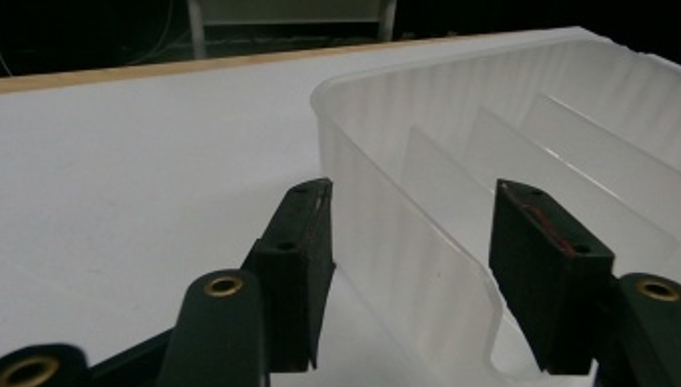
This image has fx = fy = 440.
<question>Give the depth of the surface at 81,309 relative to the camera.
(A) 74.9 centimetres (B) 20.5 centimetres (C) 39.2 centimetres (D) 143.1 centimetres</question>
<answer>B</answer>
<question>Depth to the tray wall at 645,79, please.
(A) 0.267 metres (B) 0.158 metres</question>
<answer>A</answer>
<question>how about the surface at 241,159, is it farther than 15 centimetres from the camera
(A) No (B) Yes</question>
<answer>B</answer>
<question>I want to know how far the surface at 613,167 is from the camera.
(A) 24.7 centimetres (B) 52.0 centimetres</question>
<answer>A</answer>
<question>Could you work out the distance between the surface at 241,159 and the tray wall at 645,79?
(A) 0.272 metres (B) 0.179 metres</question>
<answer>A</answer>
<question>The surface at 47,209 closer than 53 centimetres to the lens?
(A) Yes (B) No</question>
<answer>A</answer>
